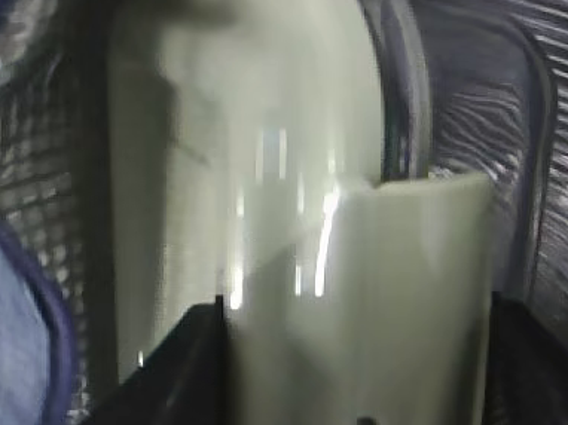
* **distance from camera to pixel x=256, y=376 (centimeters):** 10.1
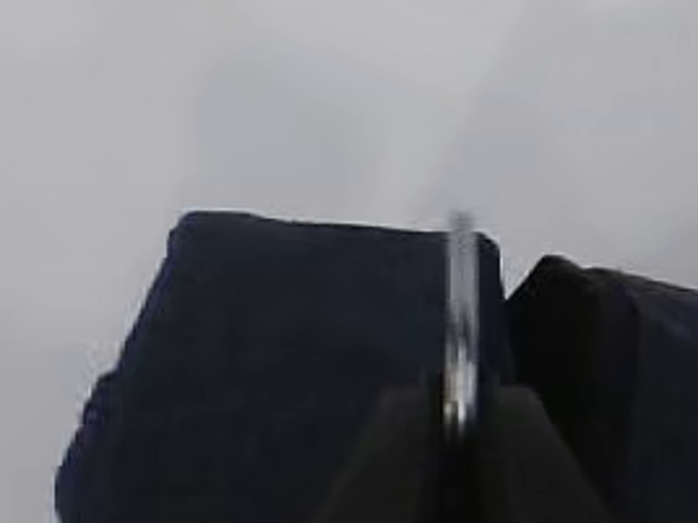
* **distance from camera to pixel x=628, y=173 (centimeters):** 37.1
